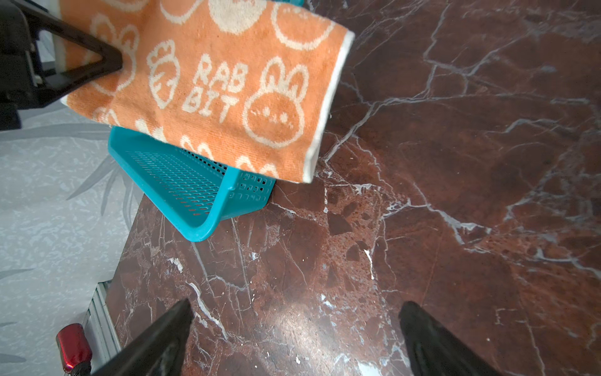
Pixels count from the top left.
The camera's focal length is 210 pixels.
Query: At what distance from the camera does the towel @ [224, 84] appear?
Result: roughly 0.189 meters
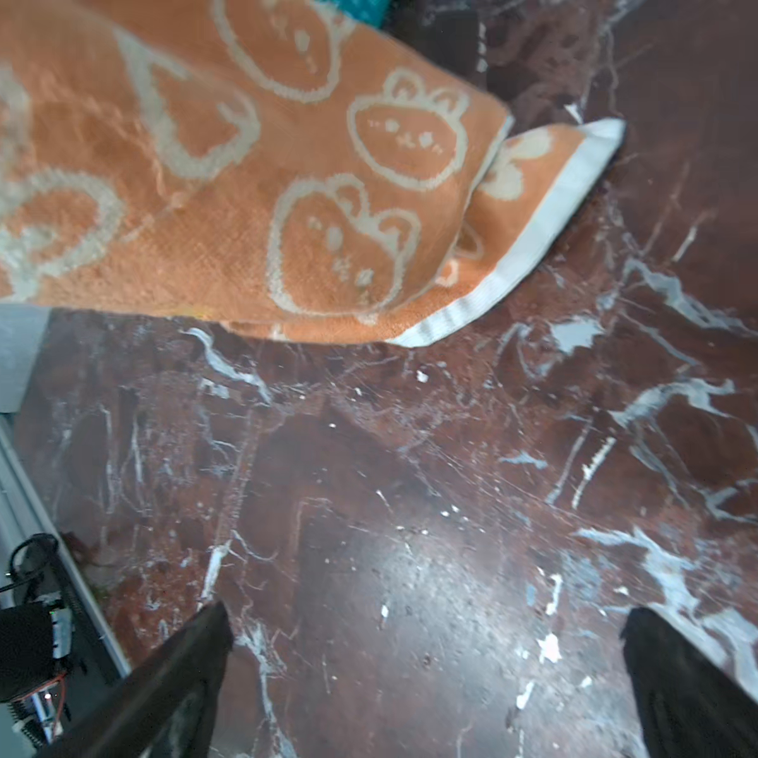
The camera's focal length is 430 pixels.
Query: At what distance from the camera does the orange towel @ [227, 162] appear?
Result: roughly 0.113 meters
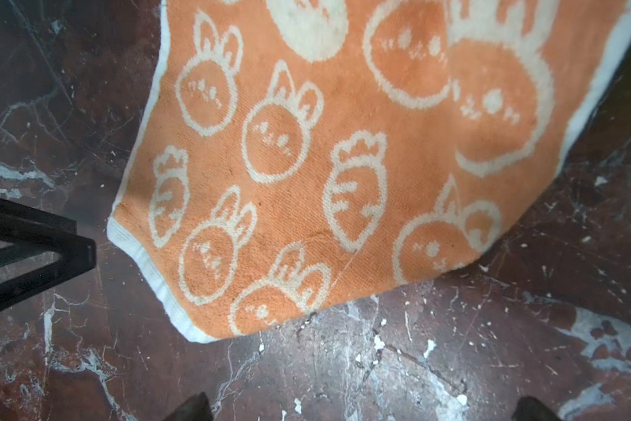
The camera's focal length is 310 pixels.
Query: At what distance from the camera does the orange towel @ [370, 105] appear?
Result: roughly 0.160 meters
